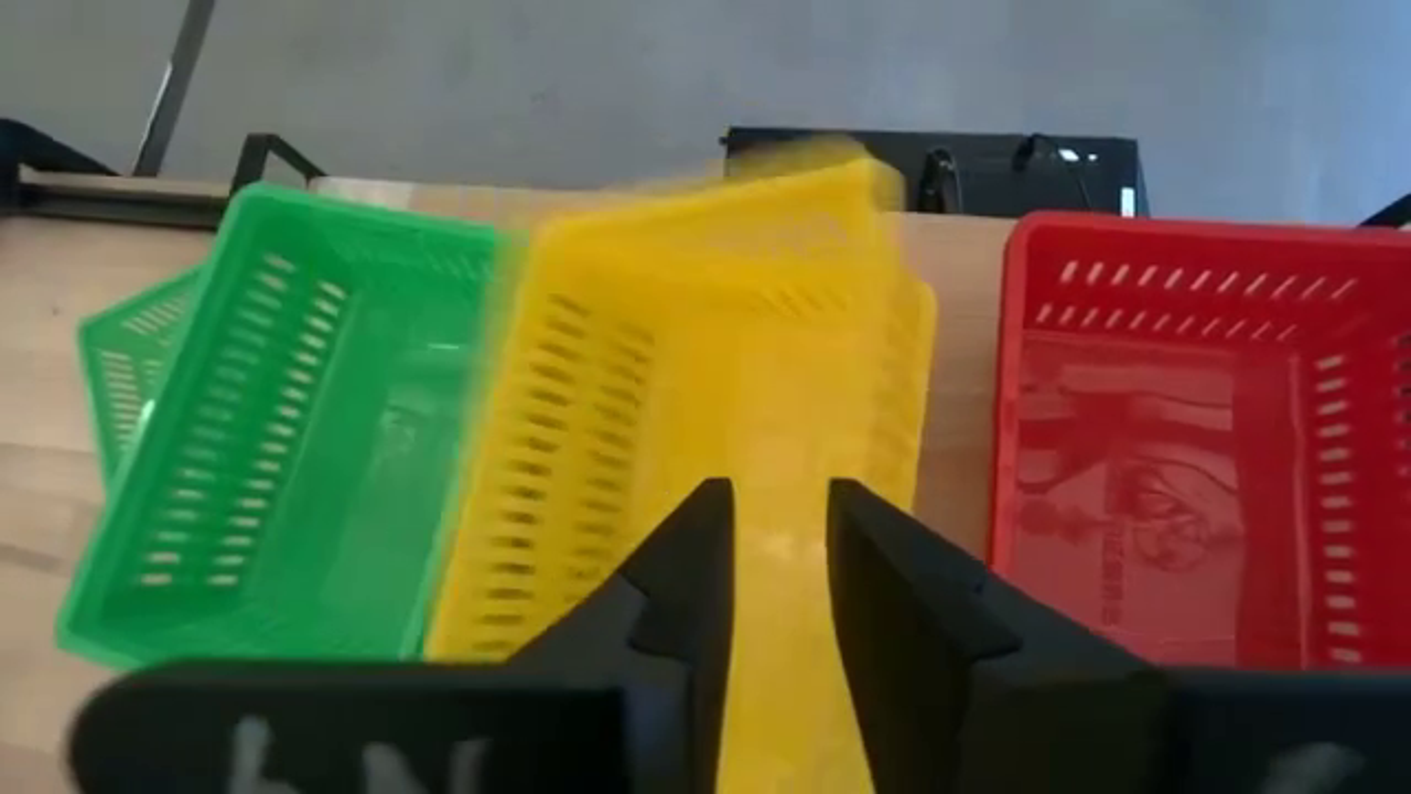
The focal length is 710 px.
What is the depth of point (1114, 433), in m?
0.239
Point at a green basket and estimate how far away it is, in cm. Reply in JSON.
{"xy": [261, 554], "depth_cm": 25.5}
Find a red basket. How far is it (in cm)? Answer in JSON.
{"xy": [1202, 417], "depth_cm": 23.4}
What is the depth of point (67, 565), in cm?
46.1
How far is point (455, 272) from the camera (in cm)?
24.9
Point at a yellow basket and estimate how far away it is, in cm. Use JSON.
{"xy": [717, 349], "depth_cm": 23.2}
